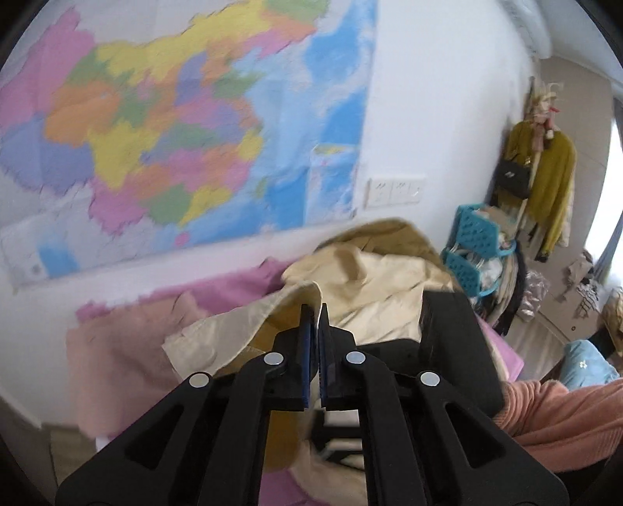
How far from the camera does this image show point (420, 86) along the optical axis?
0.503 meters

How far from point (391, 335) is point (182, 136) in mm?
593

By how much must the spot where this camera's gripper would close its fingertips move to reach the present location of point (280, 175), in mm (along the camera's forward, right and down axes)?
(340, -65, -198)

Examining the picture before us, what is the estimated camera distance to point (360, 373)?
0.072 m

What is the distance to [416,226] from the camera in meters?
0.804

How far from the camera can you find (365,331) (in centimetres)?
51.0

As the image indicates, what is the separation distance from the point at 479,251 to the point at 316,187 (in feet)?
2.668

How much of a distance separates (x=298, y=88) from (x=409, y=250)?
51.5cm

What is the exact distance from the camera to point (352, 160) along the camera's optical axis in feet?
1.753

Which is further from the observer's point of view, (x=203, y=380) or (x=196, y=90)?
(x=196, y=90)

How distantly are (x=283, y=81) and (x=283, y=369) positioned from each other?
1.478 ft

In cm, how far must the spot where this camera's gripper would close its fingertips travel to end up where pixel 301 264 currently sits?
42.6

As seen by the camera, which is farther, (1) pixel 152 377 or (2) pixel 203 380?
(1) pixel 152 377

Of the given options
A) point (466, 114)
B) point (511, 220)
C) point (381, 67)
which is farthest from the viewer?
point (511, 220)

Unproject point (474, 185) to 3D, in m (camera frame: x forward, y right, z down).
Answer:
(0.890, 0.736, -0.320)

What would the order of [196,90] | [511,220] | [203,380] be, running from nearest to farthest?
[203,380] < [196,90] < [511,220]

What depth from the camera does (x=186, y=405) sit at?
0.055 meters

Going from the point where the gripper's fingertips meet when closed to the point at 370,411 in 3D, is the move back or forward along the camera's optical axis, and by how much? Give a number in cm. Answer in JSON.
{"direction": "back", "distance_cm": 7.6}

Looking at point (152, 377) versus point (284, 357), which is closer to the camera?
point (284, 357)

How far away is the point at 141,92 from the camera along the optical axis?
0.250 meters

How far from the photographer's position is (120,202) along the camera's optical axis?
34.3 cm

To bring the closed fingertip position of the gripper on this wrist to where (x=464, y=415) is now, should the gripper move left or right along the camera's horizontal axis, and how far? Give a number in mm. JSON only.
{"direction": "right", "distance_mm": 45}

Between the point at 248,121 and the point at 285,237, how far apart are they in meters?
0.280

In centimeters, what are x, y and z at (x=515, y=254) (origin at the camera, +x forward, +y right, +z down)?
(94.3, 107.4, -0.7)

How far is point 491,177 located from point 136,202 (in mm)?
1436

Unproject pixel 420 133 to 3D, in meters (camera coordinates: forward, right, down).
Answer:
(0.594, 0.318, -0.361)

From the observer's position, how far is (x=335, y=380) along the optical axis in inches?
2.89
